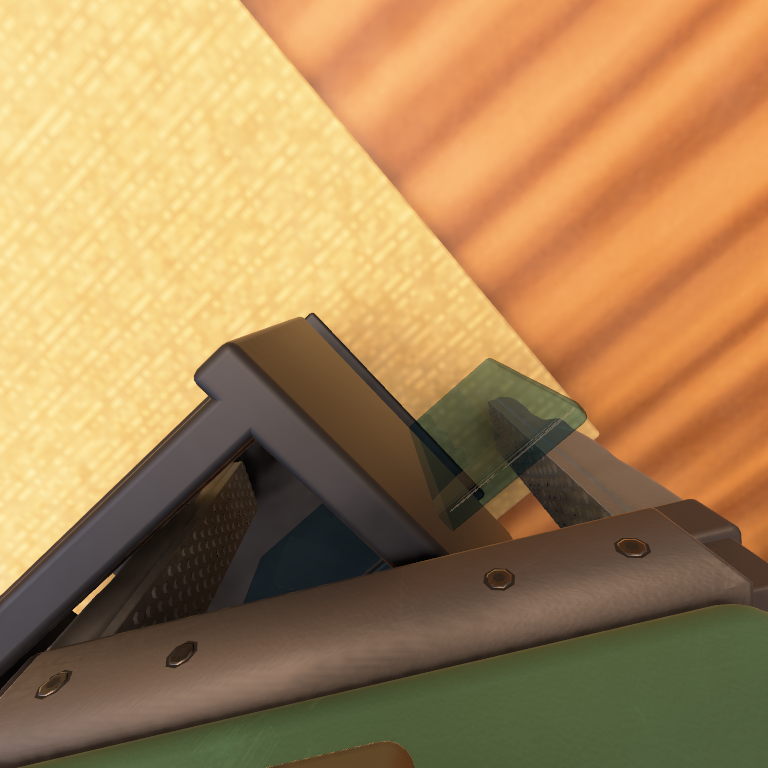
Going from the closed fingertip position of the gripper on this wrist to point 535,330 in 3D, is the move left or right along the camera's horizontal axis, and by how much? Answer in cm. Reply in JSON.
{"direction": "right", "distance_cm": 7.8}

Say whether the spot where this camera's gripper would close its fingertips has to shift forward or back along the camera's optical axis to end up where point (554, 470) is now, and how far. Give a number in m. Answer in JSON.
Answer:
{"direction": "back", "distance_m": 0.068}

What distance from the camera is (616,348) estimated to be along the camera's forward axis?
0.198 metres

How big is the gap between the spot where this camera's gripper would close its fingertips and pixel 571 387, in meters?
0.104

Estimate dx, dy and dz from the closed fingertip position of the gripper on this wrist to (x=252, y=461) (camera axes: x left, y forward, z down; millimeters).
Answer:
(55, 7, 4)

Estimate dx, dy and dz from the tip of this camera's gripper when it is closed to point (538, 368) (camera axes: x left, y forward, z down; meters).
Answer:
(-0.076, 0.004, -0.039)

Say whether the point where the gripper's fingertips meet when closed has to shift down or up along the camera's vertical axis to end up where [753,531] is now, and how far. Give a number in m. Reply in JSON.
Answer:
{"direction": "down", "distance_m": 0.049}

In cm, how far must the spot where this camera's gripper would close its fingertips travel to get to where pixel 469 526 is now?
7.7

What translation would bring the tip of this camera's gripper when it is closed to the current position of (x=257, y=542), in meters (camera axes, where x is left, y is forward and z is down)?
(0.055, 0.016, 0.045)

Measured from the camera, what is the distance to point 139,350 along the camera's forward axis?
17.7 centimetres

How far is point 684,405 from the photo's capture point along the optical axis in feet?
0.677

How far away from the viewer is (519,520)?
216 mm

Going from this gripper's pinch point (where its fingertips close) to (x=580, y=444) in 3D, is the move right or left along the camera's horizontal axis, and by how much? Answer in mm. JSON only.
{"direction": "right", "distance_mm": 63}

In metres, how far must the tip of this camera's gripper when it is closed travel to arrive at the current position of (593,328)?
0.121

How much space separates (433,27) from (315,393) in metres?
0.170

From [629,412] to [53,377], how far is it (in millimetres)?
269

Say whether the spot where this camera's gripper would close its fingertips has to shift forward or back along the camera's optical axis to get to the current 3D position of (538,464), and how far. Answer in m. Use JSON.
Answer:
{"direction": "back", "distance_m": 0.053}

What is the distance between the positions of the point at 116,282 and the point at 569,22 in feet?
0.705

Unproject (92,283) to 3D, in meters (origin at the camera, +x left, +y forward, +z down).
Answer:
(0.121, 0.171, -0.042)

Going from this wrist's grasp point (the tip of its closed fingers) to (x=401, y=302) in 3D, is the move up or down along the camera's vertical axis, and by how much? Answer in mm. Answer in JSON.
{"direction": "up", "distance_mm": 67}
